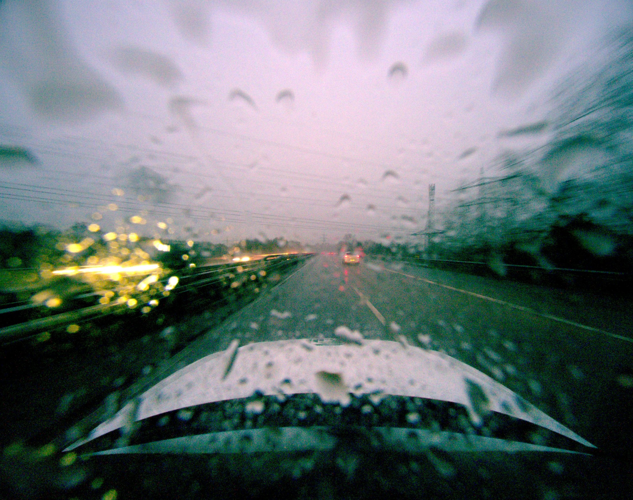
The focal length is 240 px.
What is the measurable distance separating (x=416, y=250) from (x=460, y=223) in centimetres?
621

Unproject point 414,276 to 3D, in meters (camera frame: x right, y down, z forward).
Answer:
(5.37, 1.56, 13.55)

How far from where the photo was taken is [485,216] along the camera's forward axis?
2206 centimetres

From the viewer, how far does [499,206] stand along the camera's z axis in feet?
69.5

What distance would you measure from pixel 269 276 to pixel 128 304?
791 cm

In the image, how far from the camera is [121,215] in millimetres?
4622

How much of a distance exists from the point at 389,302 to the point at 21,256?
25.4 metres

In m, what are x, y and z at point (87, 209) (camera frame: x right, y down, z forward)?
(-4.31, -0.71, 4.38)

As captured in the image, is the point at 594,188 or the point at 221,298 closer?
the point at 221,298

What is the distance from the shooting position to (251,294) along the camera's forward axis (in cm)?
888

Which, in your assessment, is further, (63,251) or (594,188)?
(63,251)

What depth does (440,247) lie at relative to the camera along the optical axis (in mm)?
26834

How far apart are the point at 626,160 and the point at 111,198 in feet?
62.9

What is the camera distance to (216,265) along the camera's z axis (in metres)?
9.73

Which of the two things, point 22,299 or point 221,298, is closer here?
point 22,299

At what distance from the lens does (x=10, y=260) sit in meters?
16.6

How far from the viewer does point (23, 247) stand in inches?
678

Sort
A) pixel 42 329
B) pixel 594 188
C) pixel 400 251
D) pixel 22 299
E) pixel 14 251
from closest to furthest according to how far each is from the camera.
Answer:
1. pixel 22 299
2. pixel 42 329
3. pixel 594 188
4. pixel 14 251
5. pixel 400 251

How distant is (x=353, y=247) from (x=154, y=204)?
21532 millimetres

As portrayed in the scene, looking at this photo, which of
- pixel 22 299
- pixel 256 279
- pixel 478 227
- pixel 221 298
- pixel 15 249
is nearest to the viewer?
pixel 22 299

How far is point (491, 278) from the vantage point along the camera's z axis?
39.7 ft

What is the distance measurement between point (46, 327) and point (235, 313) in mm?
3180

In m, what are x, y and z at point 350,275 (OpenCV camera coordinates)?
(3.13, 2.77, 25.00)
